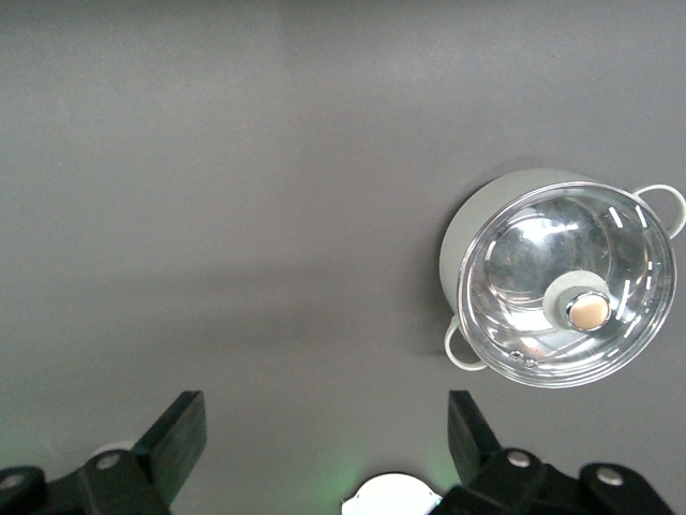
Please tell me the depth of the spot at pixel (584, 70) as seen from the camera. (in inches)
Roughly 20.3 in.
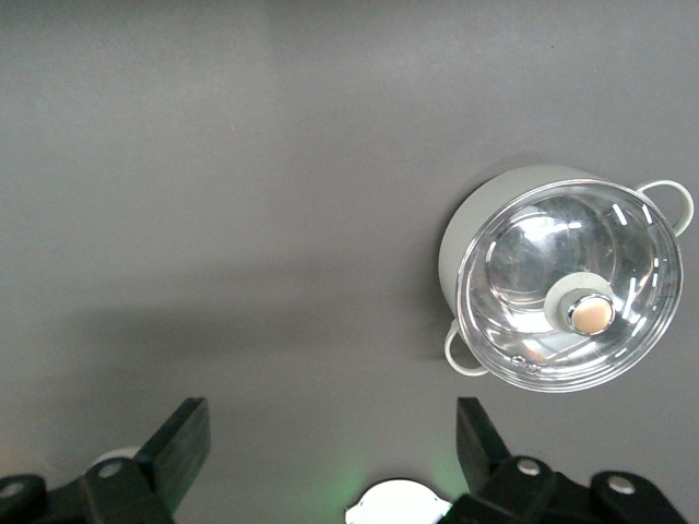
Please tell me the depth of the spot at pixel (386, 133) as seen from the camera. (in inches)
Roughly 21.1 in.
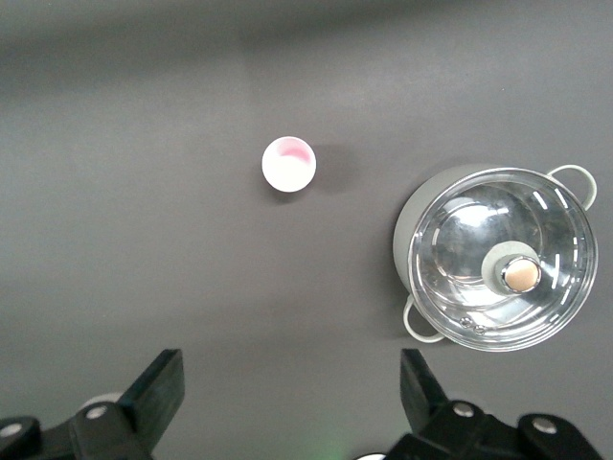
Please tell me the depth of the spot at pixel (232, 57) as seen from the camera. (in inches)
Roughly 22.9 in.
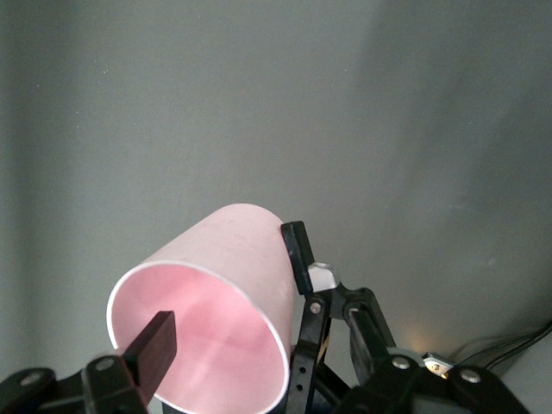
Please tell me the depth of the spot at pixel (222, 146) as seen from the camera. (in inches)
Roughly 20.9 in.
